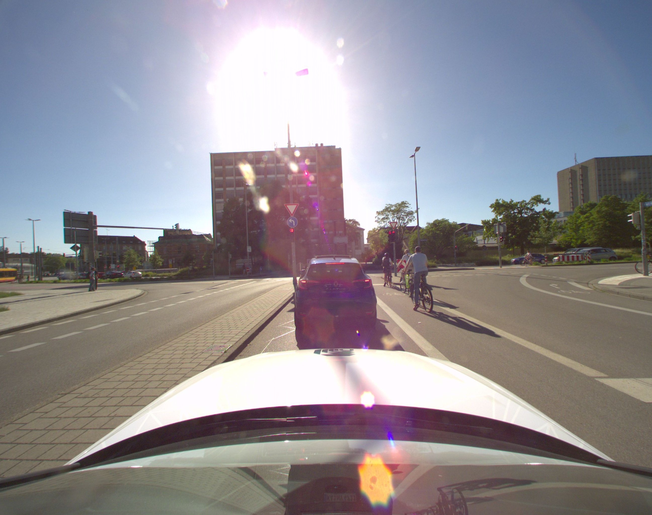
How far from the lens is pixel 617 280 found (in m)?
11.1

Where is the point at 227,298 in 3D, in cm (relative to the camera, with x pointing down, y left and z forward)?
(175, 429, 1016)

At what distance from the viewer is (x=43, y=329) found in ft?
21.5

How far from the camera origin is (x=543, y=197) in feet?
146

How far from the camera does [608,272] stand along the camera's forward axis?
1348cm

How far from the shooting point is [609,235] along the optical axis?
45.5 metres

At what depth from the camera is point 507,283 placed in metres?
12.1

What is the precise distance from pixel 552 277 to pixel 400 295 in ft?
33.3

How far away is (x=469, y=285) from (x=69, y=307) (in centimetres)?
1770

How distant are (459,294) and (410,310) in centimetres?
391

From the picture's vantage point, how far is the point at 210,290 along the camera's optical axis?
13976 millimetres

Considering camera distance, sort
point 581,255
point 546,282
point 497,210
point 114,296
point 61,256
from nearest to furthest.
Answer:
point 546,282 → point 114,296 → point 581,255 → point 497,210 → point 61,256

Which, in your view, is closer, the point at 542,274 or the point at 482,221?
the point at 542,274

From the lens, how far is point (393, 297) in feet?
30.1

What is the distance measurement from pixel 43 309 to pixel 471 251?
5516 centimetres

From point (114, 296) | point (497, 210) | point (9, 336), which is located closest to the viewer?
point (9, 336)

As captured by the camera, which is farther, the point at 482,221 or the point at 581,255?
the point at 482,221

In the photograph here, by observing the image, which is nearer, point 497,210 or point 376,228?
point 497,210

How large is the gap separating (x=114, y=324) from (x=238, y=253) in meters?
49.4

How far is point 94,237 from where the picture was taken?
19.8 m

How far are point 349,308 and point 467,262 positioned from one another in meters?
44.7

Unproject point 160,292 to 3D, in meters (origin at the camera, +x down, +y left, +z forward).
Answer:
(2.25, 10.78, 15.42)

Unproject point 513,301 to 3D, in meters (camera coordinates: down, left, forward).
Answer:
(1.45, -5.97, 7.95)
